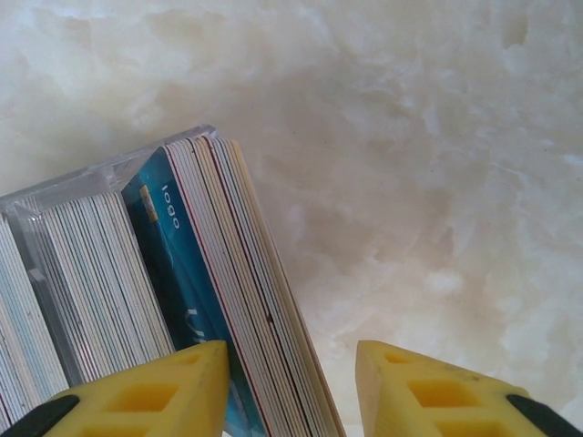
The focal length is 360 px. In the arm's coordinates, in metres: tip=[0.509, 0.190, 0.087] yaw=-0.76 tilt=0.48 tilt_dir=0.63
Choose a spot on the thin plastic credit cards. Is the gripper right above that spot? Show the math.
Thin plastic credit cards: at (242, 291)
Going straight down, the gripper lands at: (294, 357)
Error right in the picture ≈ -0.013 m
Error up in the picture ≈ 0.018 m
Picture right, in the arm's axes = (cos(yaw), sin(yaw)) = (cos(-0.76), sin(-0.76)) = (0.725, -0.689)
Picture up, in the arm's axes = (-sin(yaw), cos(yaw)) = (0.689, 0.725)
Move = error right · picture right + error up · picture up = -0.013 · (0.725, -0.689) + 0.018 · (0.689, 0.725) = (0.003, 0.022) m
New position = tip + move = (0.509, 0.190) + (0.003, 0.022) = (0.512, 0.212) m
Distance to move = √(0.003² + 0.022²) = 0.022 m
Lined up (within 0.02 m)? 0.022 ≥ 0.02, so no
